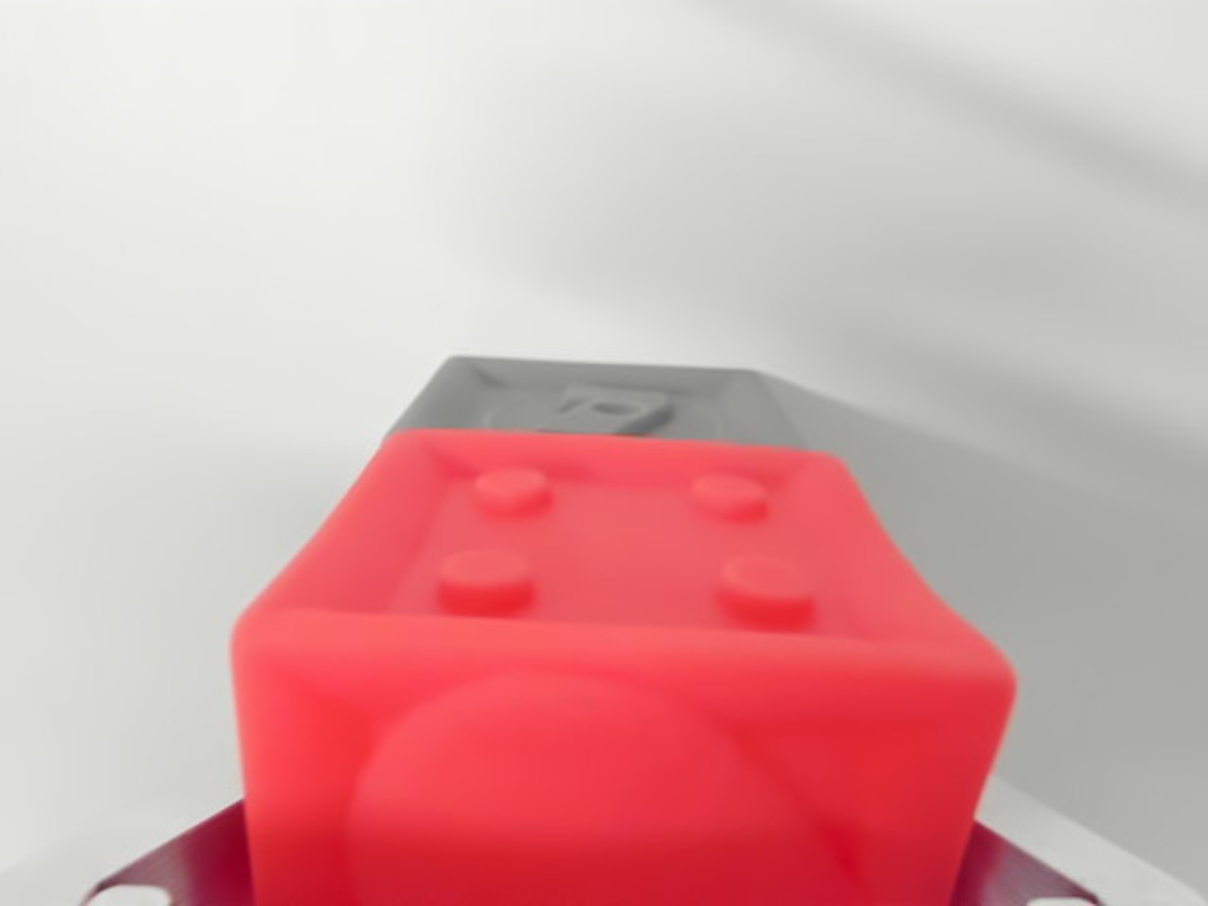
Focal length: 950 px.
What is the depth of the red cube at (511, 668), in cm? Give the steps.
Real size ≈ 5.4 cm
Endpoints: (236, 668), (1008, 668)
Size in pixels = 1008 - 236 = 772 px
Distance from the camera = focal length * real size / size in pixels = 950 * 5.4 / 772 = 6.6 cm
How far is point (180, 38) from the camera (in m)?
0.150
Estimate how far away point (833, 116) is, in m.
0.153
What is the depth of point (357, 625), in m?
0.066
